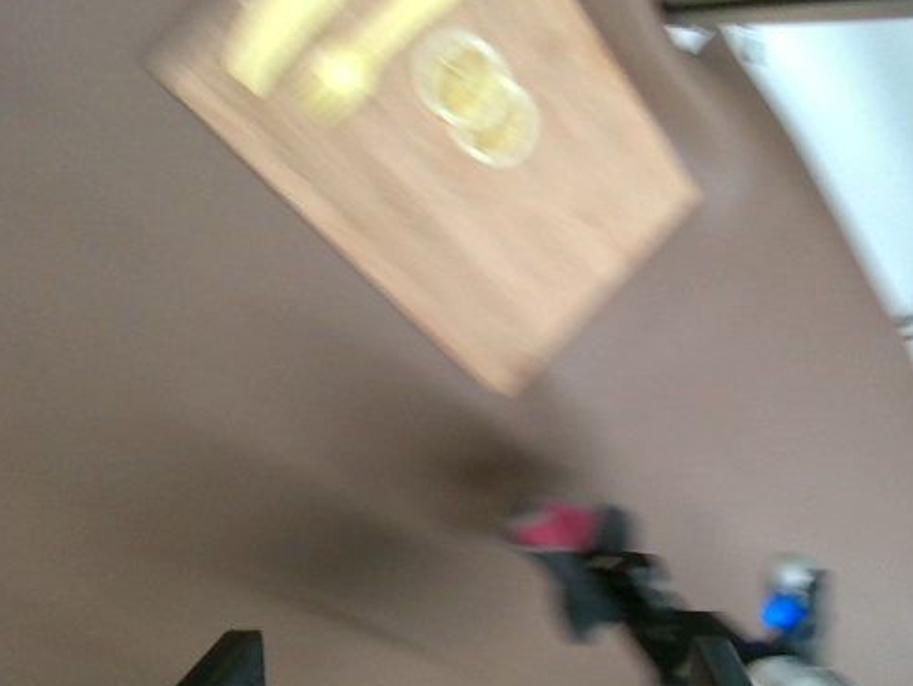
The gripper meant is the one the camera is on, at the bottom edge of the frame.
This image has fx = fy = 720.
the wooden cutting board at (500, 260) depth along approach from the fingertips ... 407mm
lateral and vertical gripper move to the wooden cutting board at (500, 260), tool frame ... left by 9mm, then up by 137mm
